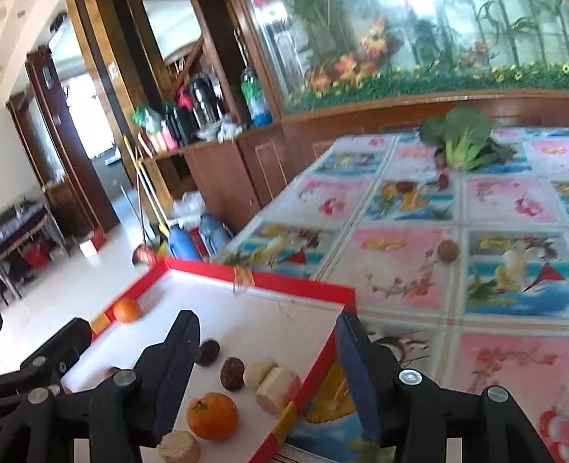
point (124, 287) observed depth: 2.01 metres
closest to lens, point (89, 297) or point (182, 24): Point (89, 297)
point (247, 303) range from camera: 0.31 metres
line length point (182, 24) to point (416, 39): 4.42 metres
